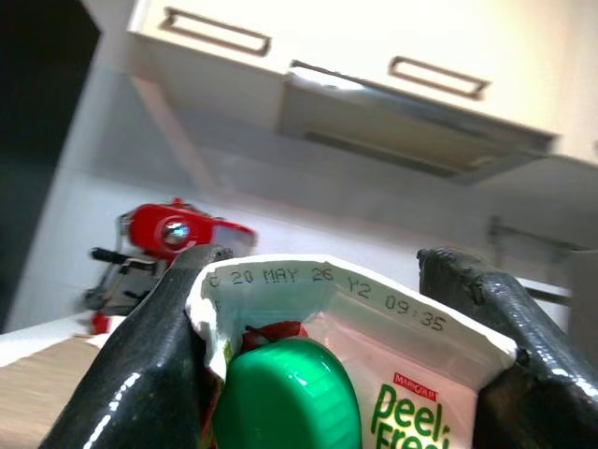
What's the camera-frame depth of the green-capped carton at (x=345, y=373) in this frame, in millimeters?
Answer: 67 mm
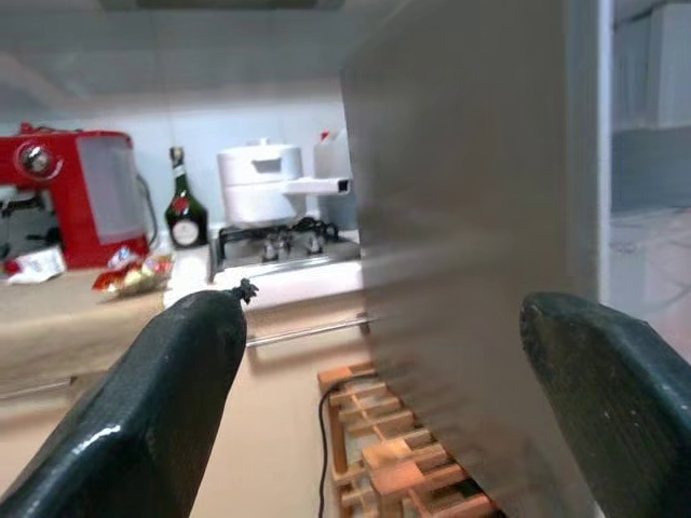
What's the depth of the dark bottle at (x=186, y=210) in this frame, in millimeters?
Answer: 1017 mm
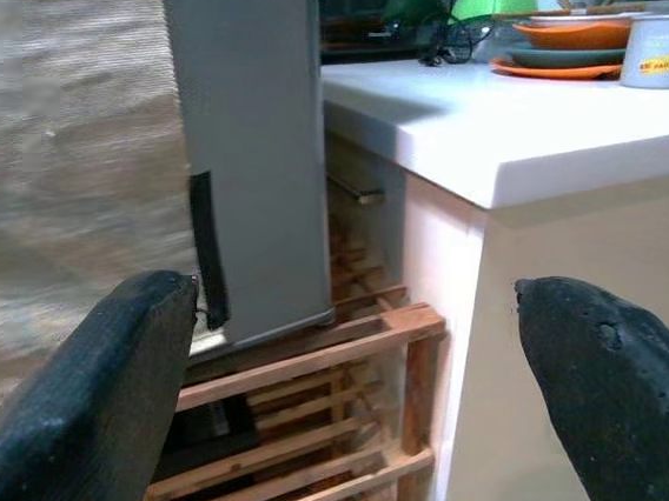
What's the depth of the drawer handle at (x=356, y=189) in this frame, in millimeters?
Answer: 555 mm
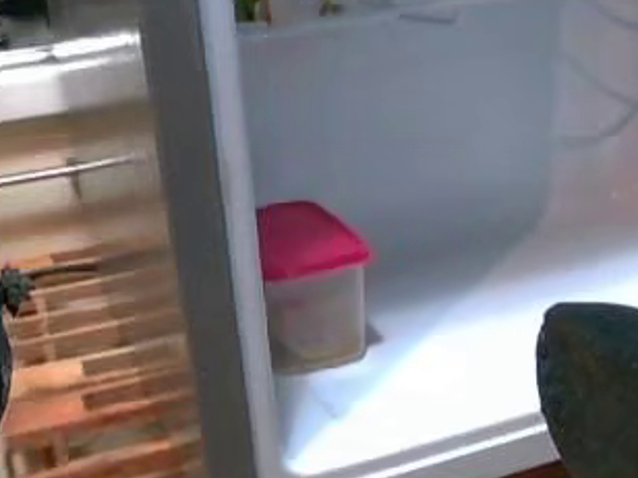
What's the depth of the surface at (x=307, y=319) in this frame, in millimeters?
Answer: 459 mm
